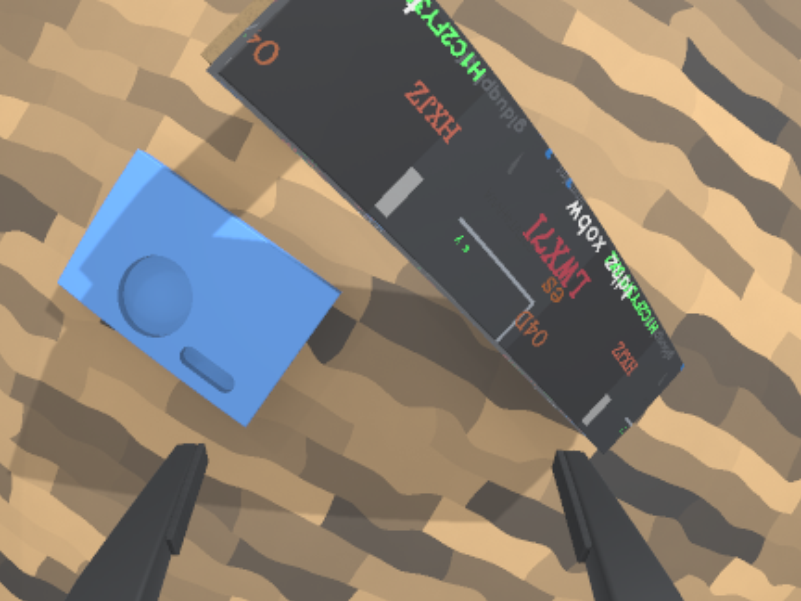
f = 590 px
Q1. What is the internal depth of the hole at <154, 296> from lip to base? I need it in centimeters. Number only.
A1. 0.7

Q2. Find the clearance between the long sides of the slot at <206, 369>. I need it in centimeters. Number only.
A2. 0.9

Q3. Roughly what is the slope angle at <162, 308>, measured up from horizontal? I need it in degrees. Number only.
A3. 0

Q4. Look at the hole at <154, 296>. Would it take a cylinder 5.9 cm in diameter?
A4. no

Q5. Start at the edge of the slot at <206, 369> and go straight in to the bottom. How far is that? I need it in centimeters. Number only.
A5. 0.6

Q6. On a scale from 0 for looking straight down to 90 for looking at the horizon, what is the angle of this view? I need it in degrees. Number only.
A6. 5

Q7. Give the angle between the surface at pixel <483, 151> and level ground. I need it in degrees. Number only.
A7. 27

